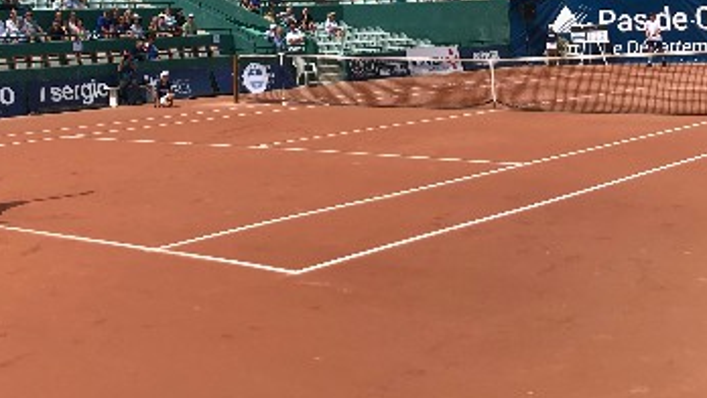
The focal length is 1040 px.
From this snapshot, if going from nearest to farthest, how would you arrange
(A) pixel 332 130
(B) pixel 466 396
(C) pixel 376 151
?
(B) pixel 466 396 < (C) pixel 376 151 < (A) pixel 332 130

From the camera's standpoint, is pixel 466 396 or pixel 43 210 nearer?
pixel 466 396

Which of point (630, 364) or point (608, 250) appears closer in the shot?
point (630, 364)

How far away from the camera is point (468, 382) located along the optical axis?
6140mm

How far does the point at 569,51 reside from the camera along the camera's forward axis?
43.7 metres

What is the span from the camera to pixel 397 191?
1303 centimetres

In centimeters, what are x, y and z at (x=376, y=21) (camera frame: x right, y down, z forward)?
(102, -781, 4575)

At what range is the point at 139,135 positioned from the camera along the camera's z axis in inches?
830

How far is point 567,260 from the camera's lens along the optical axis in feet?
30.0

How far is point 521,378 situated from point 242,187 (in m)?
7.77

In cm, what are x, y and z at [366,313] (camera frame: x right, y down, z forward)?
(9, 82, 757)

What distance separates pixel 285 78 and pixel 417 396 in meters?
29.4

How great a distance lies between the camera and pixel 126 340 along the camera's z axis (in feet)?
22.8

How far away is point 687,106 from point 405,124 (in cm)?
694

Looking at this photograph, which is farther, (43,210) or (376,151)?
(376,151)

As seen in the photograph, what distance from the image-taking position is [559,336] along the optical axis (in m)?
7.01

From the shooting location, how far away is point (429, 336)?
704cm

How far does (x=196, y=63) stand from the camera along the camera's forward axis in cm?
3228

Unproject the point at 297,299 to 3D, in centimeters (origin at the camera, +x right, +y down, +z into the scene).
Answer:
(-43, 76, 793)

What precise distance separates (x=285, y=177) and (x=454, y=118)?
902 cm

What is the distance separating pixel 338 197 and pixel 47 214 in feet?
11.3

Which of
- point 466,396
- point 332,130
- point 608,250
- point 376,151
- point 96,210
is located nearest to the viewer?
point 466,396

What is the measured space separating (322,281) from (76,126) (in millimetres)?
16491
